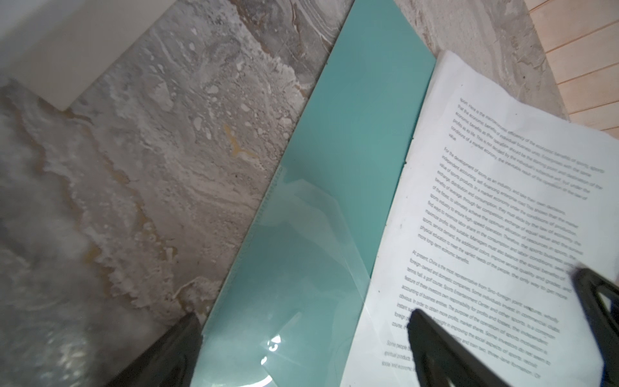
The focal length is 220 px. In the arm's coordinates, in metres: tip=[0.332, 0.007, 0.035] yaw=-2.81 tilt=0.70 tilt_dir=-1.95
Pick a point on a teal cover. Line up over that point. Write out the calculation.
Teal cover: pixel (278, 333)
Where the gripper would land: (278, 301)
Error right in the image ≈ 0.000 m
Error up in the image ≈ -0.016 m
Image right, in the arm's axes = (cos(yaw), sin(yaw)) = (cos(-2.81), sin(-2.81)) = (-0.946, -0.326)
Image up, in the arm's axes = (-sin(yaw), cos(yaw)) = (0.326, -0.946)
Move = error right * image right + error up * image up = 0.000 * (-0.946, -0.326) + (-0.016) * (0.326, -0.946) = (-0.005, 0.015) m
Target = tip + move = (0.332, 0.007) + (-0.005, 0.015) = (0.327, 0.022) m
Length of the move = sqrt((-0.005)^2 + 0.015^2) = 0.016 m
Already lined up (within 0.02 m)? 0.016 < 0.02, so yes
